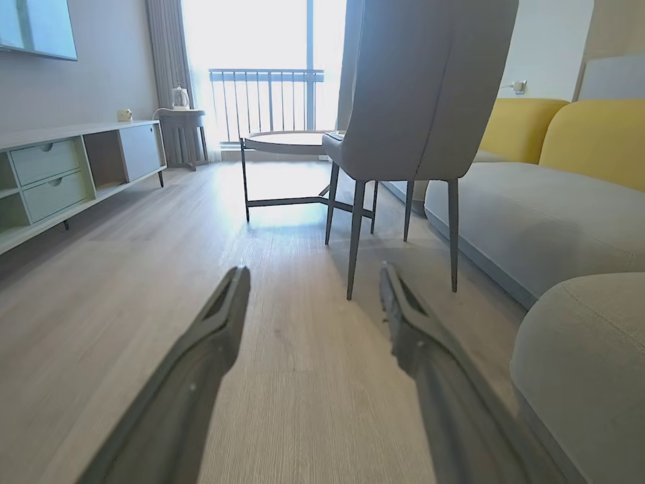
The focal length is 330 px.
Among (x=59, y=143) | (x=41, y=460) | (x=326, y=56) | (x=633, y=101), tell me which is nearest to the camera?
(x=41, y=460)

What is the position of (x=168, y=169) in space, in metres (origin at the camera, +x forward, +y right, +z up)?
(3.391, -1.602, 0.765)

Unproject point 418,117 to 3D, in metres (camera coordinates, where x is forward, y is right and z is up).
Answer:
(0.895, 0.267, 0.345)

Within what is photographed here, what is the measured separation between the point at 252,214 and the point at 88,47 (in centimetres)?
178.0

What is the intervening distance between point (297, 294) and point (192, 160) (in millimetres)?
2720

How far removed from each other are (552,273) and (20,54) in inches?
103.69

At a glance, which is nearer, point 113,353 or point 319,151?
point 113,353

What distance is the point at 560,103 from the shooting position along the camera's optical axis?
1.70 metres

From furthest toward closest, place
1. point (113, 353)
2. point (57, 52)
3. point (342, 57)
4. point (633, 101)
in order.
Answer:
point (342, 57), point (57, 52), point (633, 101), point (113, 353)

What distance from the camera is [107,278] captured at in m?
1.30

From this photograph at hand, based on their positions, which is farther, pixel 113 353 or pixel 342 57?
pixel 342 57

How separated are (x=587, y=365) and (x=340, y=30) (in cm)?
368.3

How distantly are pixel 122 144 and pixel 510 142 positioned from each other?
2.33m

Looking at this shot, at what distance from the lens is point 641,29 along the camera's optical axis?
184.0 cm

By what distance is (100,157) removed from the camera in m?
1.96

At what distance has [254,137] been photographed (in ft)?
5.72

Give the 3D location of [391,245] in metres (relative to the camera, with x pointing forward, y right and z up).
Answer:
(1.557, 0.326, -0.015)

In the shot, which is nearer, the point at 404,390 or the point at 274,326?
the point at 404,390

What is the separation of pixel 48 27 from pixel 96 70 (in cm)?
57.9

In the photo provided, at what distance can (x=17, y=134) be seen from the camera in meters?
1.50

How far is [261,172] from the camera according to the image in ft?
10.06

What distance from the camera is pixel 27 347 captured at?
938 millimetres

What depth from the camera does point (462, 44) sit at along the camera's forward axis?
0.80 meters
